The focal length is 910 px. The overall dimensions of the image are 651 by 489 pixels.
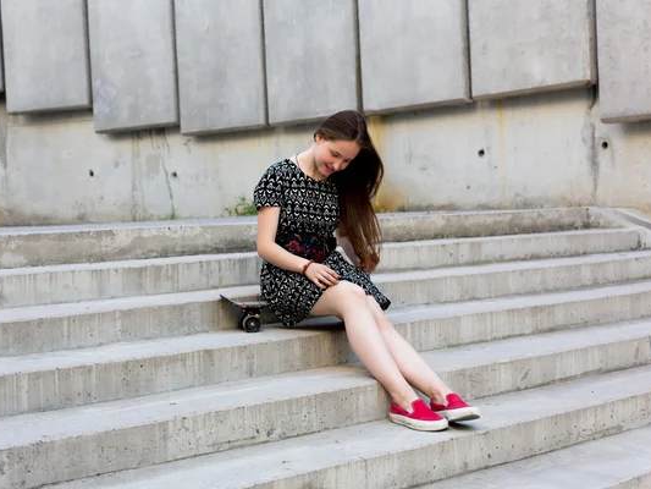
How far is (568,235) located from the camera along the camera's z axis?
19.3ft

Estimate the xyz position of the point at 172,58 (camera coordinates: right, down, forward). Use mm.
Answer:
(-1474, -1798, 8775)

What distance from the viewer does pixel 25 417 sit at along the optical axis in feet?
9.87

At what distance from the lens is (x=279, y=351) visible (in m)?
3.67

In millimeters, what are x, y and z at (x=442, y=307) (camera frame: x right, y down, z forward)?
(588, 316, 4584)

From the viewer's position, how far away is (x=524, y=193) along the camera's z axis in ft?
24.1

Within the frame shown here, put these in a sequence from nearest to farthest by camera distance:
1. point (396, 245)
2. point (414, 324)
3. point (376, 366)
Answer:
point (376, 366) → point (414, 324) → point (396, 245)

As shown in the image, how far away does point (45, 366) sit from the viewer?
3161mm

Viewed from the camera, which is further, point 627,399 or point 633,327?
point 633,327

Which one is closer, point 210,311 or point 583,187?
point 210,311

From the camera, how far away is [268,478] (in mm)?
2755

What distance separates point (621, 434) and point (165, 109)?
614 centimetres

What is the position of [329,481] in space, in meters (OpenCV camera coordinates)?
(0.01, 0.75, 2.89)

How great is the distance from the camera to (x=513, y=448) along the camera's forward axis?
3.40 meters

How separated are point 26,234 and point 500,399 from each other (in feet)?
7.66

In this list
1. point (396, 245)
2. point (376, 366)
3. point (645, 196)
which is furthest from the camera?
point (645, 196)

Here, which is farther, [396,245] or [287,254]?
[396,245]

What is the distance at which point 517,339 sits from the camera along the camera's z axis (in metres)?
4.42

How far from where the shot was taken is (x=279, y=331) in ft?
12.7

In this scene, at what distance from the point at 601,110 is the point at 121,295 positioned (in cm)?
401

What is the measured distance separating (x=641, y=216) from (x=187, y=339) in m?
3.95

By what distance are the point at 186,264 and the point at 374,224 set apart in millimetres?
939

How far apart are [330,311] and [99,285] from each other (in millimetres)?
1107
